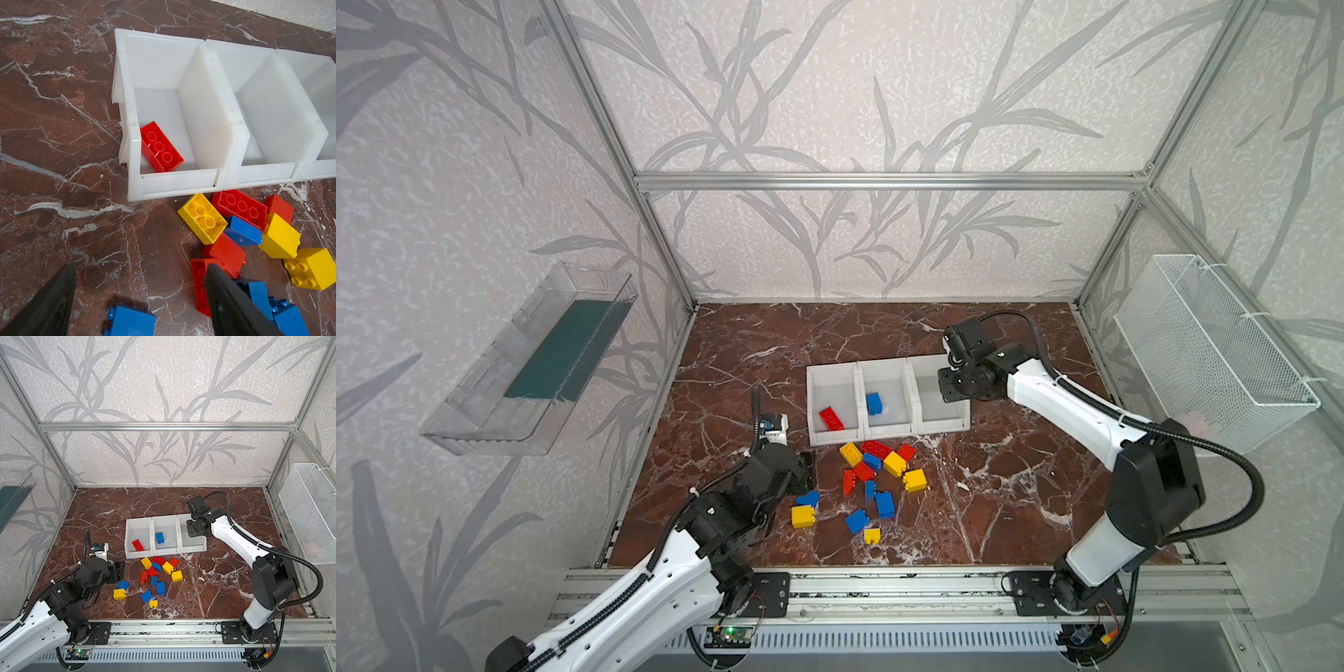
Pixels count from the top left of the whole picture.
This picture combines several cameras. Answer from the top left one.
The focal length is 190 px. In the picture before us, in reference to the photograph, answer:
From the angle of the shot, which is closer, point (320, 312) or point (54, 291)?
point (54, 291)

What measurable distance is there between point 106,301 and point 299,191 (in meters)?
0.317

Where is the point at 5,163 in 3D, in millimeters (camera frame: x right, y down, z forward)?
(-183, -4, 188)

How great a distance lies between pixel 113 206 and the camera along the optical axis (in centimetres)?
21.6

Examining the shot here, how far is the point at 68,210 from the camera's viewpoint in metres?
0.196

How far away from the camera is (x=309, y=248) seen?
0.271m

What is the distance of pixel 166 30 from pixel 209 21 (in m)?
0.124

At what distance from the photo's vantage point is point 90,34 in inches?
11.96

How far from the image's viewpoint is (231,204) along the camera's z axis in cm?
25.2

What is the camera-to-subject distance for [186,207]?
234 millimetres

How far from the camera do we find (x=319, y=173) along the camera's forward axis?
1.012ft

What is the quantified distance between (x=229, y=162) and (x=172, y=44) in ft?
0.510

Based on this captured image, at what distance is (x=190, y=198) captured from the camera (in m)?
0.243

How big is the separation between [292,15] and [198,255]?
69.9cm

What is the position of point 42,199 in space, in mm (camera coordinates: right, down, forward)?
(-138, 32, 190)

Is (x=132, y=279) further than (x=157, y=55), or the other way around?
(x=157, y=55)

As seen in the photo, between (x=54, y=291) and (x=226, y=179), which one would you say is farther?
(x=226, y=179)
